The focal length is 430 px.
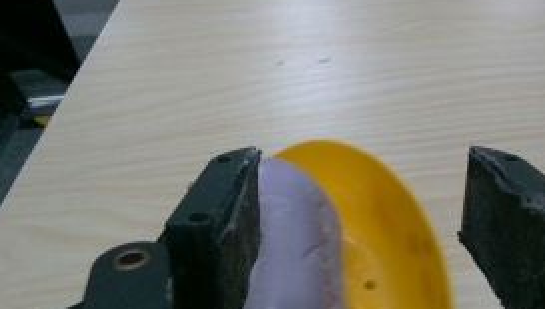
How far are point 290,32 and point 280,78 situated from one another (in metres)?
0.07

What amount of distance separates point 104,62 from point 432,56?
9.81 inches

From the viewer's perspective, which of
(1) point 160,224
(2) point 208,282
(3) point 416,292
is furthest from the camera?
(1) point 160,224

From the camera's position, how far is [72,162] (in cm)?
26.7

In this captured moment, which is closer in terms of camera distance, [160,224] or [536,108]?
[160,224]

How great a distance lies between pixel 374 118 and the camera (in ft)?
0.87

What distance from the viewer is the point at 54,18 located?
135.5 cm

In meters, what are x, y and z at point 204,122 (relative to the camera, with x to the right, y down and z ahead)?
(-0.042, -0.020, 0.280)

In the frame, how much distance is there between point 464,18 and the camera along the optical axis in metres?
0.34

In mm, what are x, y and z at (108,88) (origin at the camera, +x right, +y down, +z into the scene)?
(-114, -47, 320)

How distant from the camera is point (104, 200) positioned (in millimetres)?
243

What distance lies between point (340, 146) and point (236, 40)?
20.4 cm

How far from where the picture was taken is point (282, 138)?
262 millimetres

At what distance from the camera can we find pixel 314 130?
0.866 feet

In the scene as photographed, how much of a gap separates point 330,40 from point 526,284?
0.952ft

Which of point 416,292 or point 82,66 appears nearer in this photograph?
point 416,292

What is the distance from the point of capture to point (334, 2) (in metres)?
0.39

